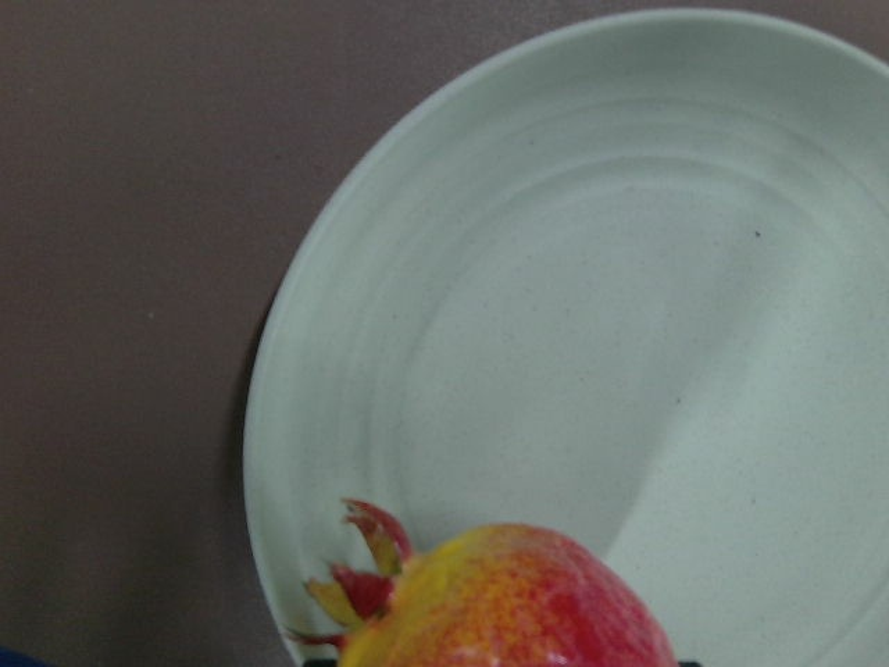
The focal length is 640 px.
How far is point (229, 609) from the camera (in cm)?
19.4
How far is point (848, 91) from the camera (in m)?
0.171
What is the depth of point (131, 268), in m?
0.177
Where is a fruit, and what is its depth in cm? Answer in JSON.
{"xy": [507, 594], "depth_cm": 14.0}
